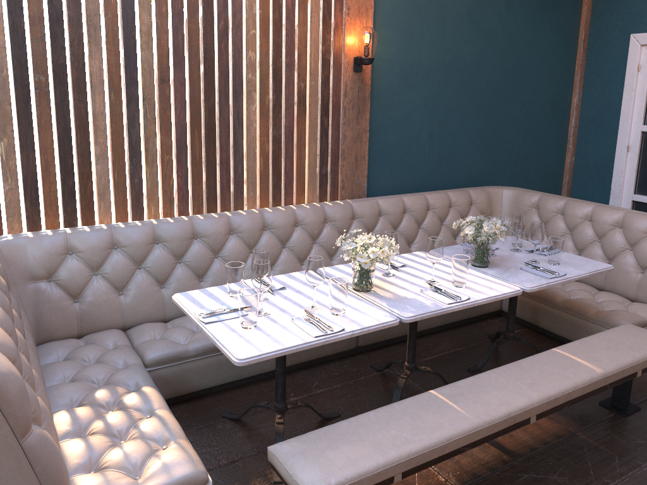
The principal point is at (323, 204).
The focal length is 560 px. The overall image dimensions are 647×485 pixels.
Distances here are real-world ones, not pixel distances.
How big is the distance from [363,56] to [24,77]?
2144 mm

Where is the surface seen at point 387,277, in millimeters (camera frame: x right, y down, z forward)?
(348, 395, 3031)

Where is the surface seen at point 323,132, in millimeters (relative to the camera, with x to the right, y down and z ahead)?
(2, -522, 4061)

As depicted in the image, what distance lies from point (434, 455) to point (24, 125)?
2.65 metres

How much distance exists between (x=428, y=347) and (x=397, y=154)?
1.57 metres

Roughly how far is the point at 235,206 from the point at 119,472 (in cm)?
203

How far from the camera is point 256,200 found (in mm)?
3878

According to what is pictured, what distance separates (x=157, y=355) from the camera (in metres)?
2.89

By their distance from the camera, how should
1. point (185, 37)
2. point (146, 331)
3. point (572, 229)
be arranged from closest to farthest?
1. point (146, 331)
2. point (185, 37)
3. point (572, 229)

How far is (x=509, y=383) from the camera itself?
250cm

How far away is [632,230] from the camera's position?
3899 millimetres

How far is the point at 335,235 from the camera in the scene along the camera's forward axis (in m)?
3.96

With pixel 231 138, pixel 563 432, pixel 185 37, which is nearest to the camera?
pixel 563 432

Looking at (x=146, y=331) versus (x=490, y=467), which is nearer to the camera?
(x=490, y=467)

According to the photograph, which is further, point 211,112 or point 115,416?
point 211,112

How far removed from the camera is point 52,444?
5.89 feet

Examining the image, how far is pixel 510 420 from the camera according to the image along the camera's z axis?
2291 millimetres

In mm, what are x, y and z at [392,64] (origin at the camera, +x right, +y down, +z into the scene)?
(530, -1083, 4319)

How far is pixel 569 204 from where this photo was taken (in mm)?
4351

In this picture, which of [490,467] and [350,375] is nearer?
[490,467]

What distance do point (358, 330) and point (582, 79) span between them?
4.30 meters

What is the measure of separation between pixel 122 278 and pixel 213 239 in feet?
1.92

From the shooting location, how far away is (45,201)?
3.18m
